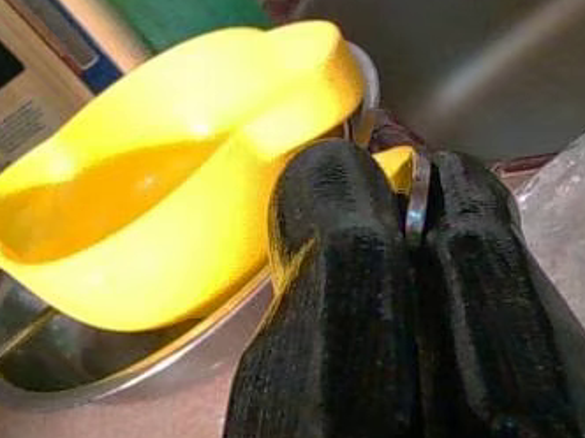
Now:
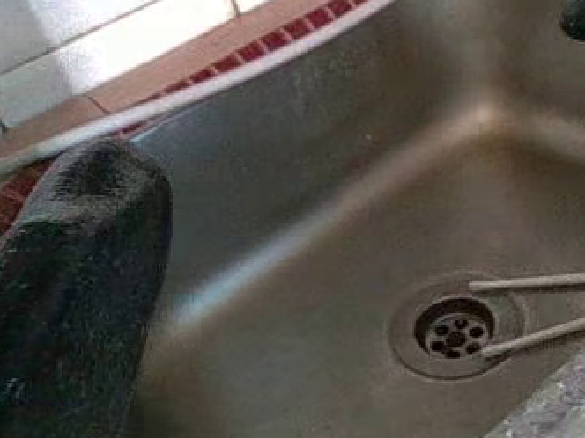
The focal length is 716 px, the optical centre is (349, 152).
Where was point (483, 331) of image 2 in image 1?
out of view
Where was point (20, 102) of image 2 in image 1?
out of view
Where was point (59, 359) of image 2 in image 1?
on the gripper
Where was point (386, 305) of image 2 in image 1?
out of view
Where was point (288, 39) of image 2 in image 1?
out of view
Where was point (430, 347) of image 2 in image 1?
out of view
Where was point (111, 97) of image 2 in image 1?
out of view
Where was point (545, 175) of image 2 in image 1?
out of view
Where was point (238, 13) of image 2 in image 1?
out of view
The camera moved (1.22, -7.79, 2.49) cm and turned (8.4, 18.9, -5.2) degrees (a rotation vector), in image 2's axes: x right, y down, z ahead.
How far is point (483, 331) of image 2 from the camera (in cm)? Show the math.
Same point in image 1: out of view, so can't triangulate
Estimated depth: about 44.9 cm
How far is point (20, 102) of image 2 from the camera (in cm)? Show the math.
Same point in image 1: out of view, so can't triangulate
Estimated depth: about 48.7 cm
